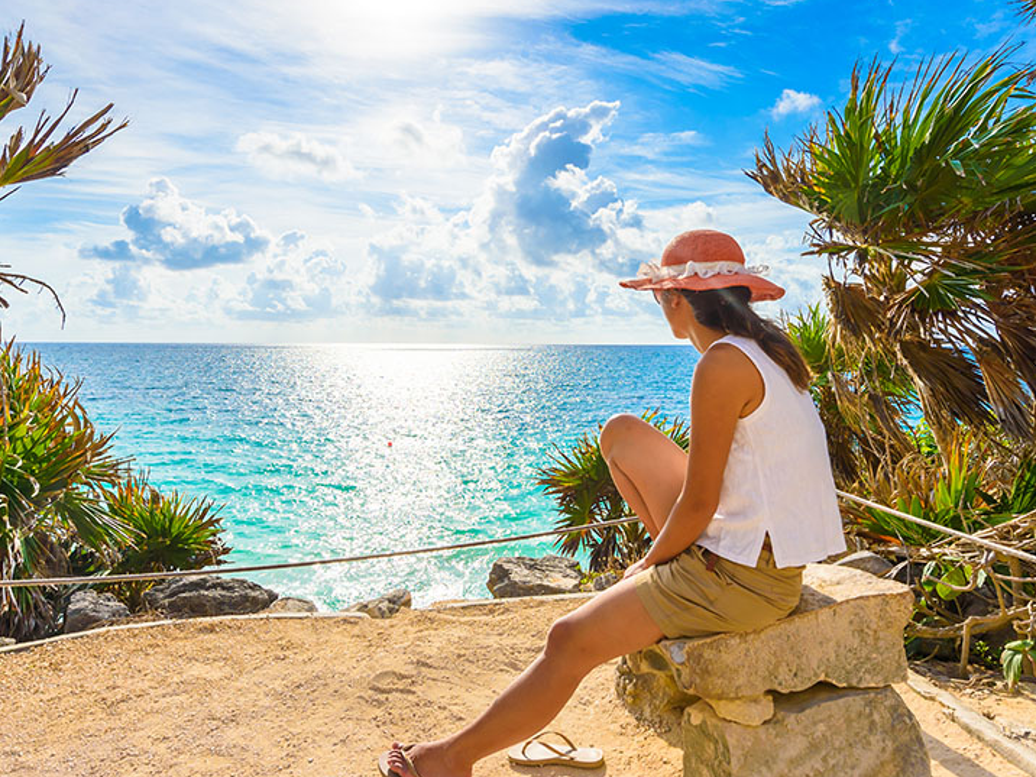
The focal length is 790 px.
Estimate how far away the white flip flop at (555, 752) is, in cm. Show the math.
Opposite edges: (507, 753), (604, 758)
Real size ≈ 37.2 cm
Size in the image = √((604 - 507)² + (758 - 753)²) = 97 px
Depth = focal length · real size / size in the image = 790 · 37.2 / 97 = 303.0 cm
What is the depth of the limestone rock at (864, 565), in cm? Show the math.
Opposite edges: (841, 557), (891, 571)
Real size ≈ 28.2 cm
Size in the image = √((891 - 841)² + (571 - 557)²) = 52 px
Depth = focal length · real size / size in the image = 790 · 28.2 / 52 = 428.4 cm
